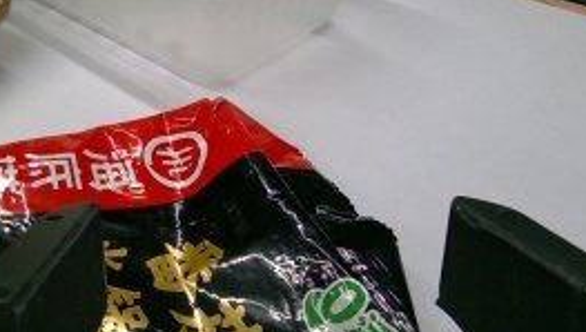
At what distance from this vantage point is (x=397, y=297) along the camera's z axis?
5.63 inches

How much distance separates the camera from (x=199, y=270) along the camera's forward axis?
5.80 inches

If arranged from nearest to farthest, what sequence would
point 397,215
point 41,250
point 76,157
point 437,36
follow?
point 41,250 → point 76,157 → point 397,215 → point 437,36

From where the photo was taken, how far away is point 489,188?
23.0cm

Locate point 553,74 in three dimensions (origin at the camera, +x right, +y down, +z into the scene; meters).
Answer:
(0.156, -0.054, 0.316)

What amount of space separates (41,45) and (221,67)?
120mm

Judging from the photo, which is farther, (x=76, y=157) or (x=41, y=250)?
(x=76, y=157)

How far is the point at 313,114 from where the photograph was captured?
0.26 metres

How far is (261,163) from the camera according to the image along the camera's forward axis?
17.1cm

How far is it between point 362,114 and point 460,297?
0.578 feet

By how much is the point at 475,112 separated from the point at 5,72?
0.855ft

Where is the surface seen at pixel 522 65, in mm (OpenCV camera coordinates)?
(140, -61, 322)

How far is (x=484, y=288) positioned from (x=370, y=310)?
0.161 ft

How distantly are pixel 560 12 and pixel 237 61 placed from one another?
0.27 metres

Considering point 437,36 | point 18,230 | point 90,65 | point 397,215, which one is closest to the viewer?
point 18,230

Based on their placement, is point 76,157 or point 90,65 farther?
point 90,65

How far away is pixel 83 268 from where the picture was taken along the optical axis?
0.267 feet

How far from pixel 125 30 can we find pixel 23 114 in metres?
0.08

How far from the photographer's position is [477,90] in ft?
0.96

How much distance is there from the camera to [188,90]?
0.861ft

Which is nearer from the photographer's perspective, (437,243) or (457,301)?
(457,301)

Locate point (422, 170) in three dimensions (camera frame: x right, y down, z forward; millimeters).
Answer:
(59, 2, 234)

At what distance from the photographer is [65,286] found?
0.07m
